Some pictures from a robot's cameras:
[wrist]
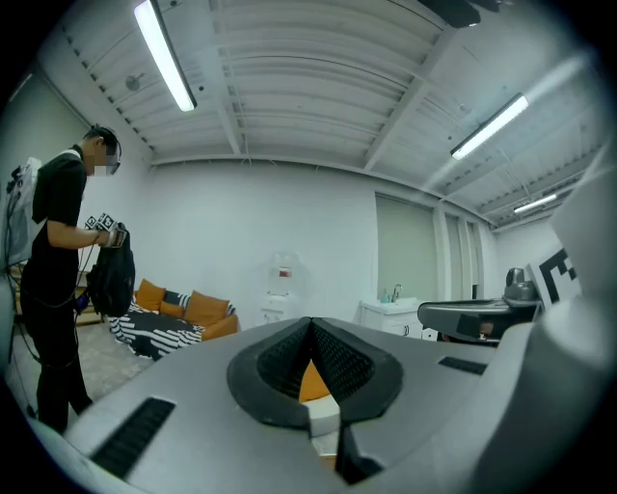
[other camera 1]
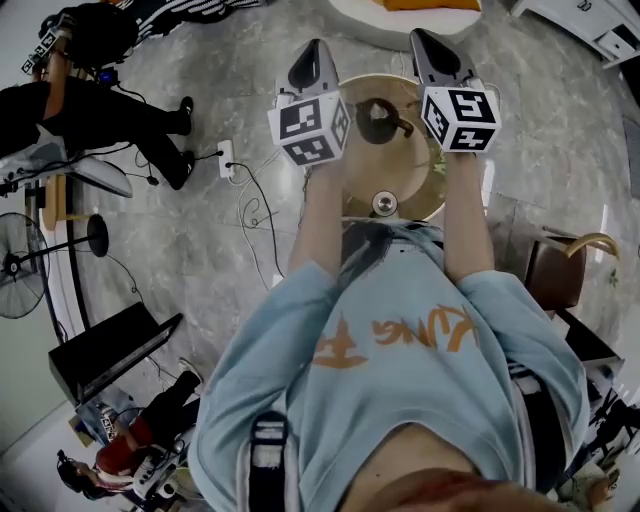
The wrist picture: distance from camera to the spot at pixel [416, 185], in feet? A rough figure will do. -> Roughly 7 ft.
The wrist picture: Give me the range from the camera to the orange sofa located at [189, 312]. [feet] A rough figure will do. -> Roughly 4 ft.
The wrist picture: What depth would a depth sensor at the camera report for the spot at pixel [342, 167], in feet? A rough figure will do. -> Roughly 7 ft.
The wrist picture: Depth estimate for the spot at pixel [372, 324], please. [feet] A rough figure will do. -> Roughly 5 ft.
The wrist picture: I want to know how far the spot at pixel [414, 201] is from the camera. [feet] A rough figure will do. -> Roughly 8 ft.
